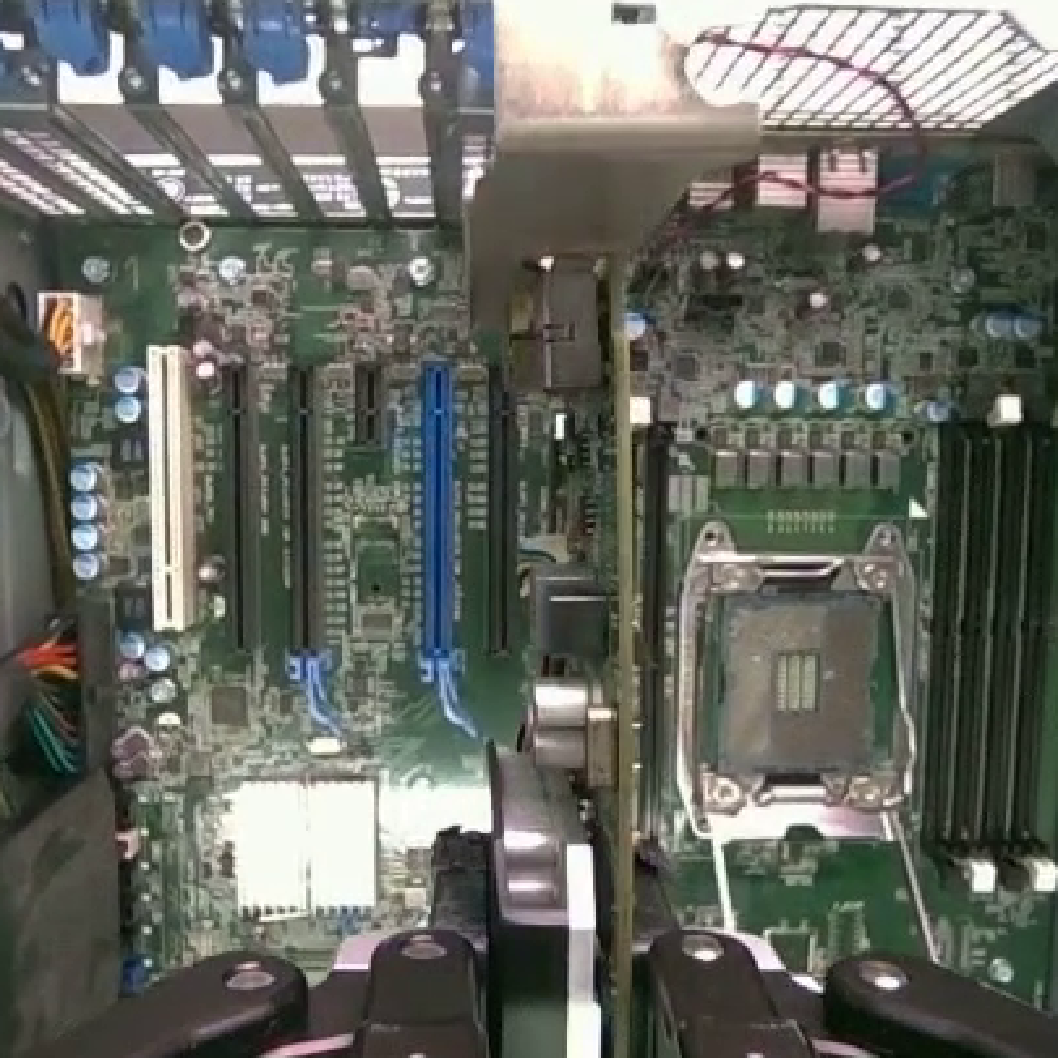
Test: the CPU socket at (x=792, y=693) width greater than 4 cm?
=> Yes.
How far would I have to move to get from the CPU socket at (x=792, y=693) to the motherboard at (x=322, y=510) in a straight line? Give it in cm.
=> 16.1
